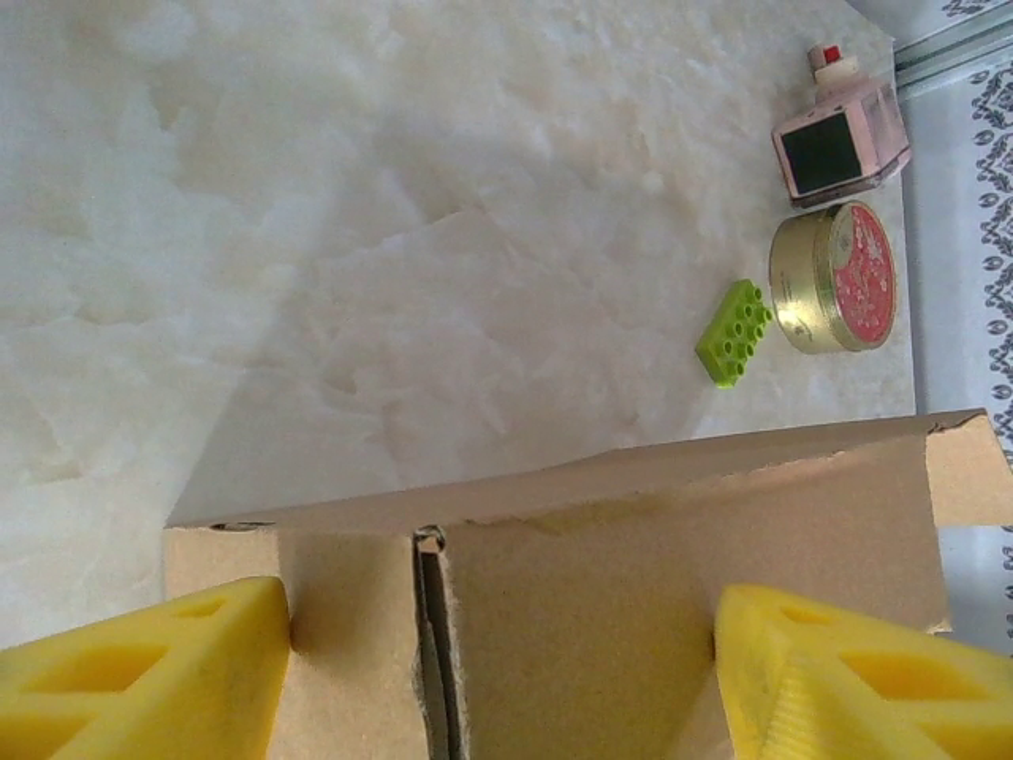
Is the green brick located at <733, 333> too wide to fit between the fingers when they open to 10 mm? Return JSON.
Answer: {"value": true}
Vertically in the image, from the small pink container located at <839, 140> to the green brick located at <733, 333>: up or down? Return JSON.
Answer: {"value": "down"}
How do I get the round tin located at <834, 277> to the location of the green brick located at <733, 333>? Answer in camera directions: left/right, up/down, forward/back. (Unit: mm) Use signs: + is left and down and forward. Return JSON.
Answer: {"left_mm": 73, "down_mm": 36, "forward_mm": -26}
